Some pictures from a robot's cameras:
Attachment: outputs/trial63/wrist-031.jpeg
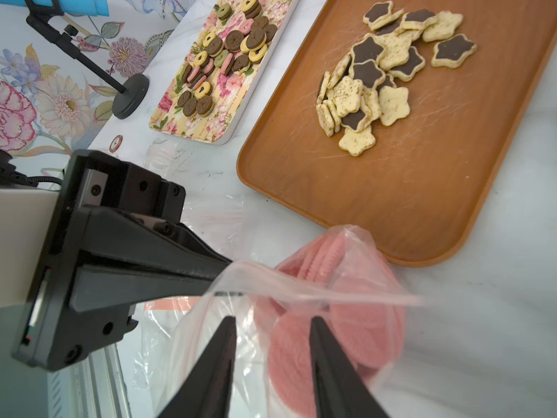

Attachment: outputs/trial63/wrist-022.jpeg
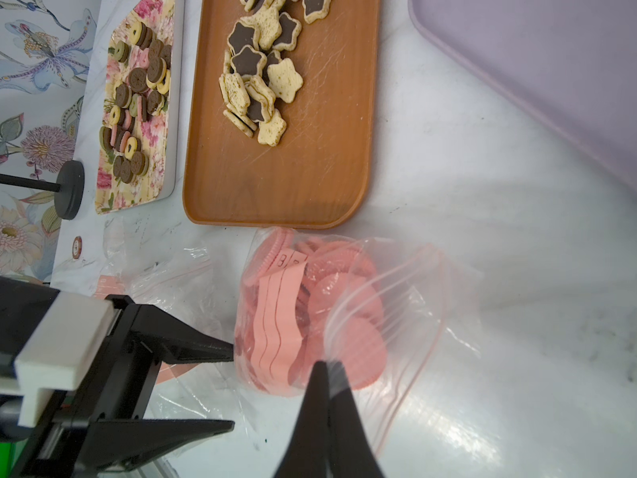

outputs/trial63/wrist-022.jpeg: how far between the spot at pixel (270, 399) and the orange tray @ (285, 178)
17.2 cm
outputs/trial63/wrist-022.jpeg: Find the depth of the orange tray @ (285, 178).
22.9 cm
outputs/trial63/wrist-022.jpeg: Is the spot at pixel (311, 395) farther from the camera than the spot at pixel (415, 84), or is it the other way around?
The spot at pixel (415, 84)
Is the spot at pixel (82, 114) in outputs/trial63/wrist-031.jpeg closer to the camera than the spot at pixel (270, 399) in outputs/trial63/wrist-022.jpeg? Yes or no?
No
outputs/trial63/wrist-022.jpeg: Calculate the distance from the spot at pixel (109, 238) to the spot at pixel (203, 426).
37.8 cm
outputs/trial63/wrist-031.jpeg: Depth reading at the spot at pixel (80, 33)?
49.9 cm
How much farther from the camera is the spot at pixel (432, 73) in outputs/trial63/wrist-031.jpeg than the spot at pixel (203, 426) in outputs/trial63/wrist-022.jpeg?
3.3 cm
